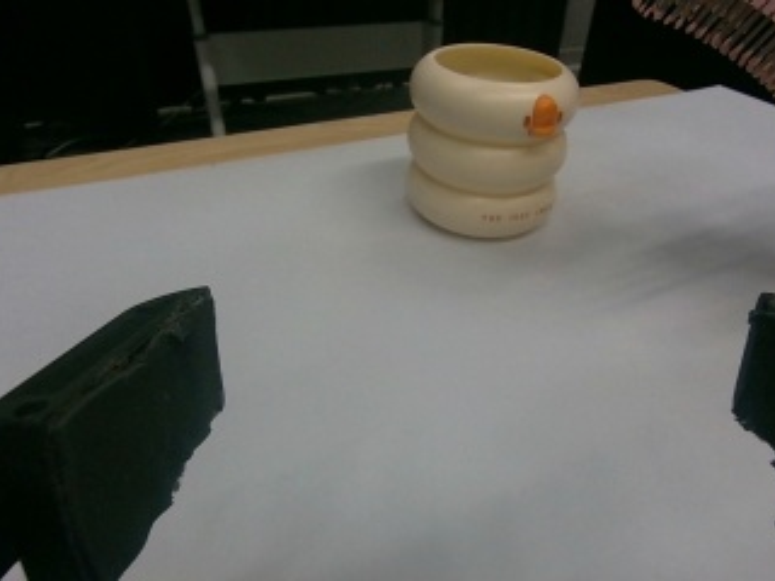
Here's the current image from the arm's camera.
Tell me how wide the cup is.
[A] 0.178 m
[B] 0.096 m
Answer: [B]
